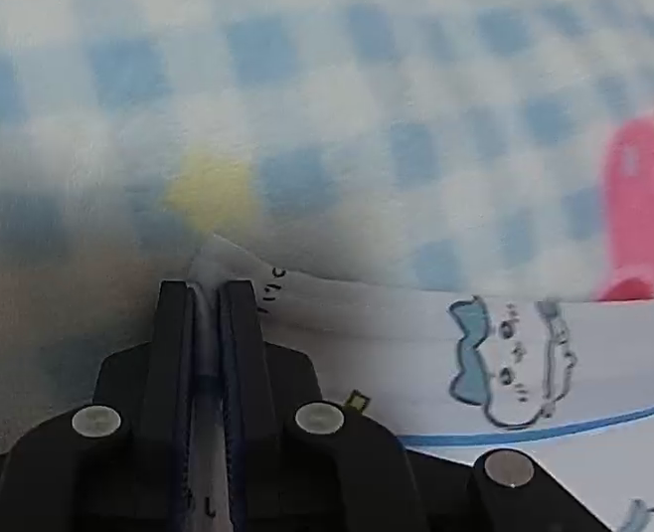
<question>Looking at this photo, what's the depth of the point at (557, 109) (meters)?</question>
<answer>0.170</answer>
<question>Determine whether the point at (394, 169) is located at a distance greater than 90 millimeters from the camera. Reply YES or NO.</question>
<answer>YES.</answer>
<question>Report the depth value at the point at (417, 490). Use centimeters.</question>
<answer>7.5</answer>
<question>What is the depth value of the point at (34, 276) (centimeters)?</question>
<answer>9.7</answer>
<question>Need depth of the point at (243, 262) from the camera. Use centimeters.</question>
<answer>11.9</answer>
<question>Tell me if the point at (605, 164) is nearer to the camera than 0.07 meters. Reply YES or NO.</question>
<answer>NO.</answer>
